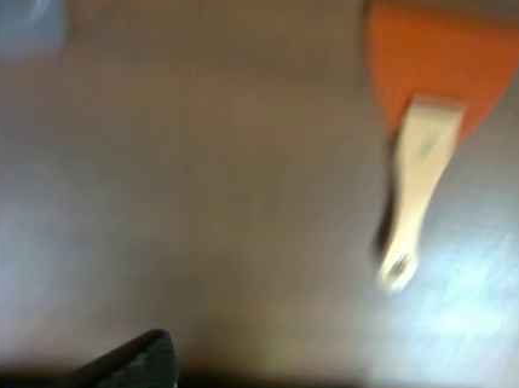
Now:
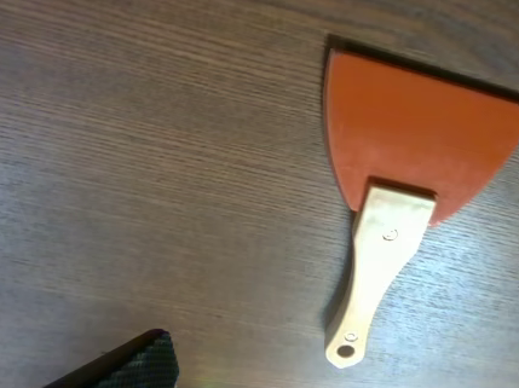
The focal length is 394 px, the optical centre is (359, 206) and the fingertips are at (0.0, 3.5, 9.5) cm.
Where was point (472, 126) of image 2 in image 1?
[482, 49]
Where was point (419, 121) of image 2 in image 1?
[441, 50]
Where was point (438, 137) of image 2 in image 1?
[457, 61]
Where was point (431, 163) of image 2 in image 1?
[454, 84]
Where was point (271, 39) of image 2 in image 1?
[322, 0]
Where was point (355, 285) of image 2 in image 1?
[400, 204]
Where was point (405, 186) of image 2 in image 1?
[436, 105]
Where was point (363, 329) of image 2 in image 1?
[412, 242]
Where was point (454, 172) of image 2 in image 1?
[473, 90]
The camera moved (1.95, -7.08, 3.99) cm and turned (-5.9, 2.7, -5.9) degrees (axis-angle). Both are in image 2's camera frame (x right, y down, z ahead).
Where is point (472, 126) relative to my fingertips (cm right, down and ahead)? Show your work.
Same point in image 1: (482, 49)
Lens distortion: small
Corrected for the turn = (482, 49) rotated by (5.9, -2.7, 5.9) degrees = (485, 16)
Parallax in y = 16 - 126 = -110 px
Pixels from centre = 16 - 206 = -190 px
Depth = (focal length * move down - pixels from centre * move ahead) / parallax = (394 * (-7.08) - (-190) * 3.99) / (-110) = (-2789.52 - (-758.1)) / (-110) = -2031.42 / (-110) = 18.5 cm
Right of the camera = (x - centre x) * depth / focal length = (472 - 359) * 18.5 / 394 = 5.3 cm
Down from the camera = (y - centre y) * depth / focal length = (126 - 206) * 18.5 / 394 = -3.8 cm
Offset = (right, down, depth) - fingertips = (5.3, -3.8, 18.5) - (0.0, 3.5, 9.5) = (5.3, -7.3, 9.0) cm
Would the fingertips close on that exact spot? no
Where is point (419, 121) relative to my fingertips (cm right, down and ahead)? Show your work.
Same point in image 1: (441, 50)
Lens distortion: small
Corrected for the turn = (441, 50) rotated by (5.9, -2.7, 5.9) degrees = (443, 12)
Parallax in y = 12 - 121 = -109 px
Pixels from centre = 12 - 206 = -194 px
Depth = (focal length * move down - pixels from centre * move ahead) / parallax = (394 * (-7.08) - (-194) * 3.99) / (-109) = (-2789.52 - (-774.06)) / (-109) = -2015.46 / (-109) = 18.5 cm
Right of the camera = (x - centre x) * depth / focal length = (419 - 359) * 18.5 / 394 = 2.8 cm
Down from the camera = (y - centre y) * depth / focal length = (121 - 206) * 18.5 / 394 = -4.0 cm
Offset = (right, down, depth) - fingertips = (2.8, -4.0, 18.5) - (0.0, 3.5, 9.5) = (2.8, -7.5, 9.0) cm
Would the fingertips close on that exact spot? no
